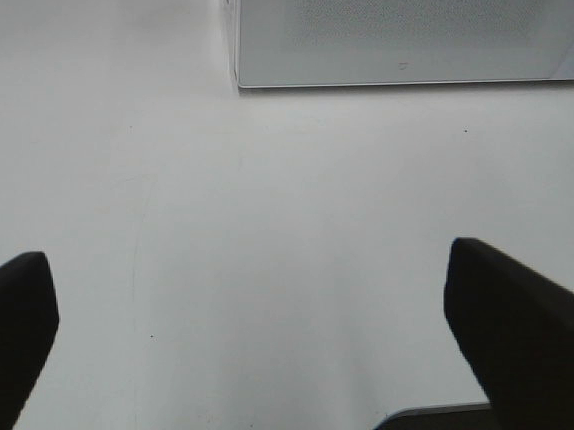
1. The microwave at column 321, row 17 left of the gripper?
No.
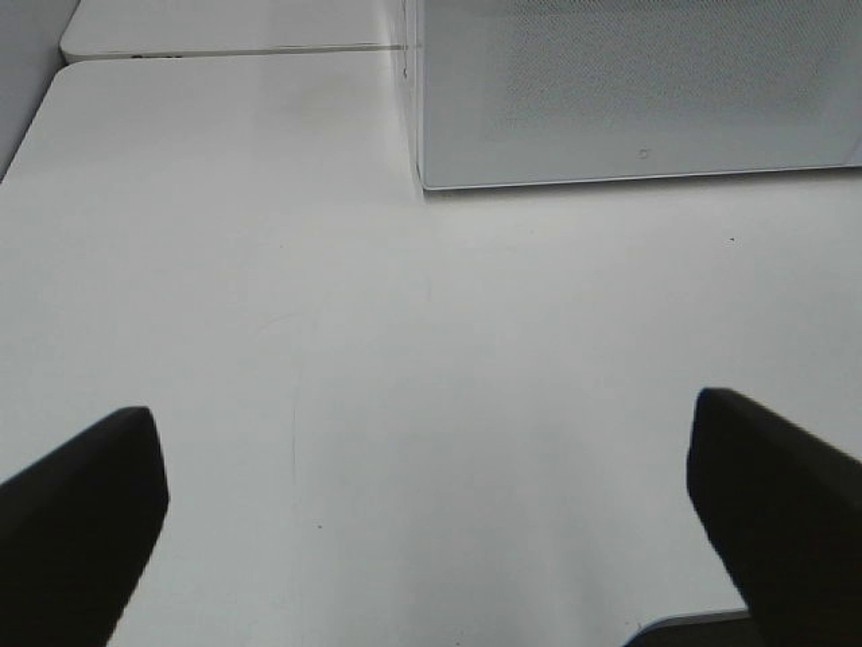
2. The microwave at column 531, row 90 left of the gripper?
No.
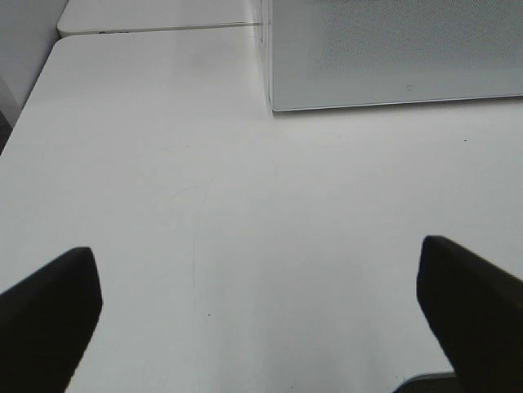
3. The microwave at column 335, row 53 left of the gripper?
No.
